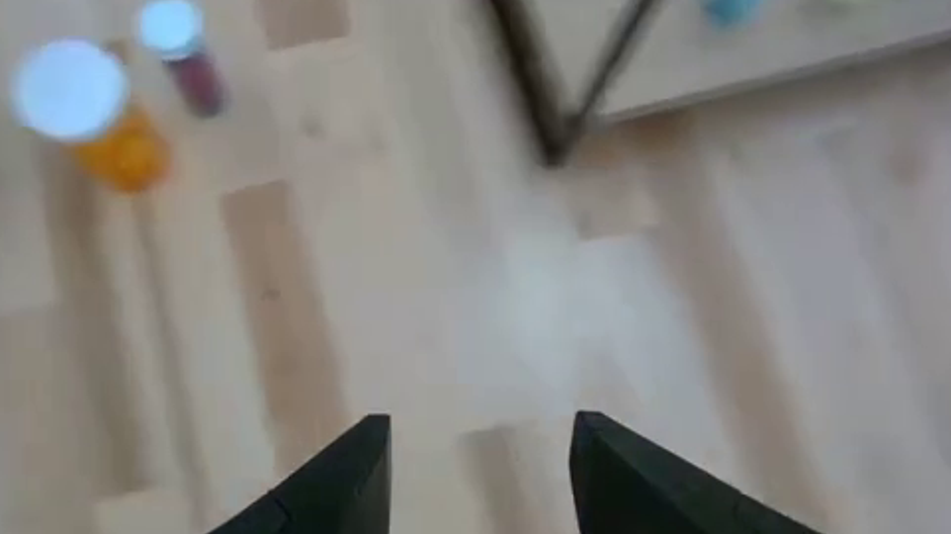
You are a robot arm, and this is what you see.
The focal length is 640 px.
Not the length, the width: how wide is the white cap at (70, 88)?
a. 1.9 inches
b. 1.2 inches
-> a
